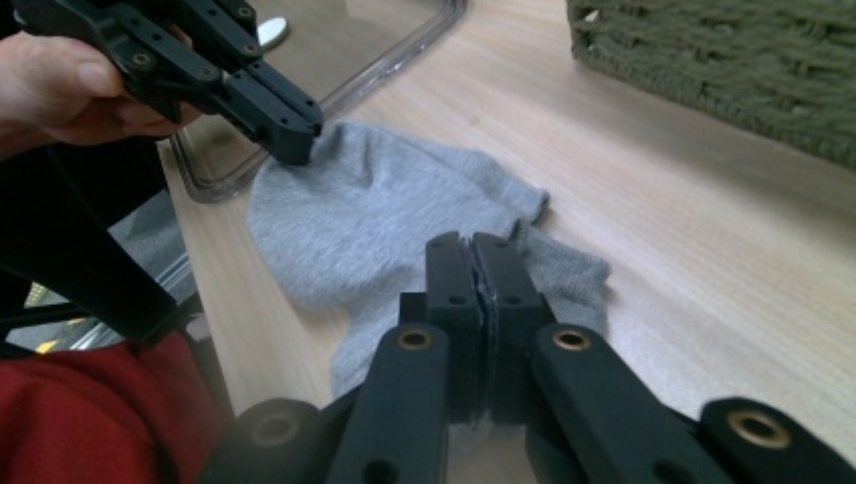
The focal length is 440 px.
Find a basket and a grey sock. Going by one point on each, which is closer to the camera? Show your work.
Basket: at (750, 59), depth ≈ 12.9 cm
Grey sock: at (346, 216), depth ≈ 16.9 cm
Depths: 12.9 < 16.9
Closer: basket
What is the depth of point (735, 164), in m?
0.14
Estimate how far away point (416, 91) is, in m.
0.23
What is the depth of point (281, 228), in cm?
17.0
